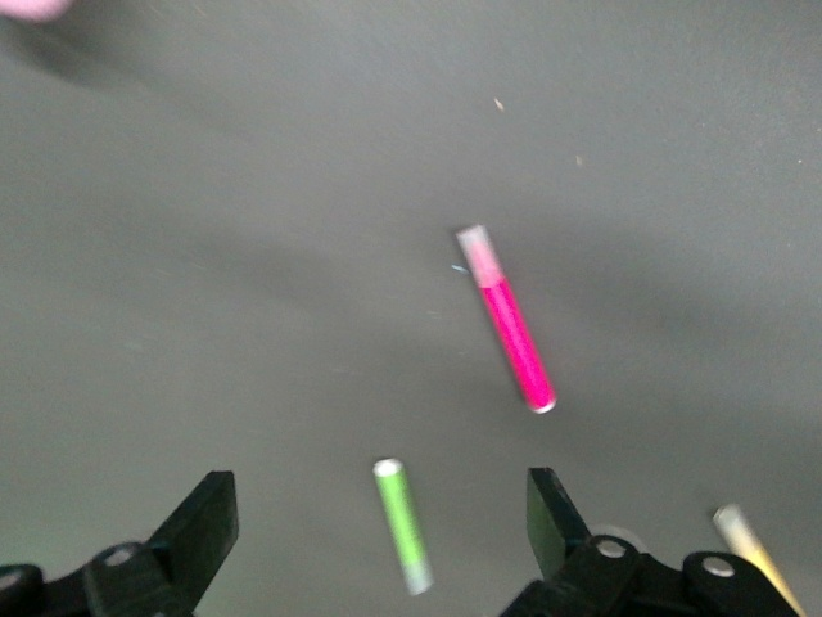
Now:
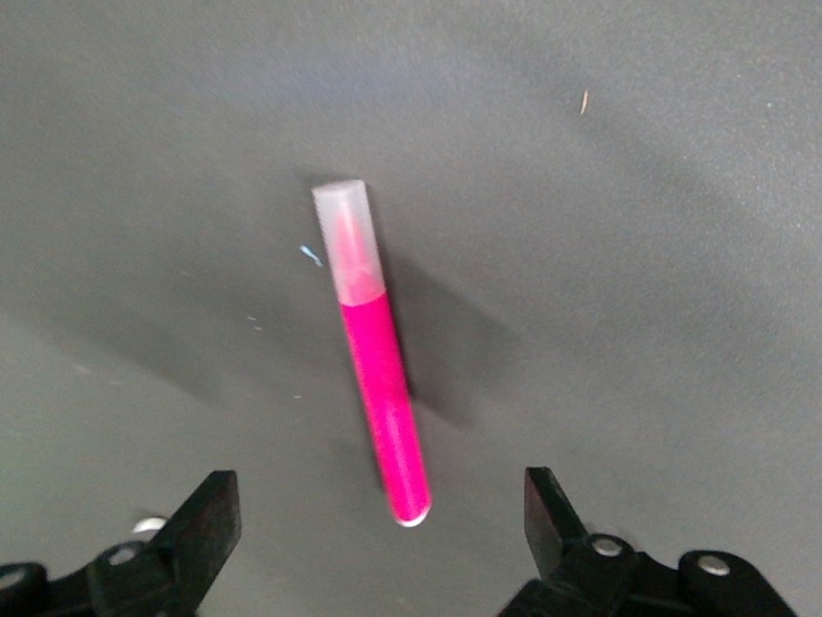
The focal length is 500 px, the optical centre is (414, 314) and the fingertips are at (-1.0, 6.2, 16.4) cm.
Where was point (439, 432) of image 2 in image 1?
[550, 352]
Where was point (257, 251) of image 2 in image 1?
[429, 273]
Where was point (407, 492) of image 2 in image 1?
[536, 388]
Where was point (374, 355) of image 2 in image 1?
[505, 311]
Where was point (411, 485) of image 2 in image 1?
[538, 383]
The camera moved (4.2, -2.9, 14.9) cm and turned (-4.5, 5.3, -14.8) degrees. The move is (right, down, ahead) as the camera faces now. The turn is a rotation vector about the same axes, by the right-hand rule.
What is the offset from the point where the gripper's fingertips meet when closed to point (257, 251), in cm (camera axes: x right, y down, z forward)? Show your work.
Same point in image 1: (429, 273)
Lens distortion: small
Corrected for the turn = (429, 273) rotated by (4.5, -5.3, 14.8) degrees = (398, 233)
Disparity in x = 398 - 257 = 141 px
Pixels from centre = 398 - 414 = -16 px
Depth = (focal length * move right - pixels from centre * move ahead) / disparity = (500 * 4.2 - (-16) * 14.9) / 141 = (2100 - (-238.4)) / 141 = 2338.4 / 141 = 16.6 cm
Right of the camera = (x - centre x) * depth / focal length = (257 - 414) * 16.6 / 500 = -5.2 cm
Down from the camera = (y - centre y) * depth / focal length = (251 - 314) * 16.6 / 500 = -2.1 cm
Offset = (right, down, depth) - fingertips = (-5.2, -2.1, 16.6) - (-1.0, 6.2, 16.4) = (-4.2, -8.3, 0.2) cm
Would the fingertips close on that exact spot? no
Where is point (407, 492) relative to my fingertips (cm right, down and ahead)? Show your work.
Same point in image 1: (536, 388)
Lens distortion: small
Corrected for the turn = (536, 388) rotated by (4.5, -5.3, 14.8) degrees = (470, 370)
Disparity in y = 370 - 492 = -122 px
Pixels from centre = 370 - 314 = 56 px
Depth = (focal length * move down - pixels from centre * move ahead) / disparity = (500 * (-2.9) - 56 * 14.9) / (-122) = (-1450 - 834.4) / (-122) = -2284.4 / (-122) = 18.7 cm
Right of the camera = (x - centre x) * depth / focal length = (407 - 414) * 18.7 / 500 = -0.3 cm
Down from the camera = (y - centre y) * depth / focal length = (492 - 314) * 18.7 / 500 = 6.7 cm
Offset = (right, down, depth) - fingertips = (-0.3, 6.7, 18.7) - (-1.0, 6.2, 16.4) = (0.7, 0.5, 2.3) cm
Would the fingertips close on that exact spot? no
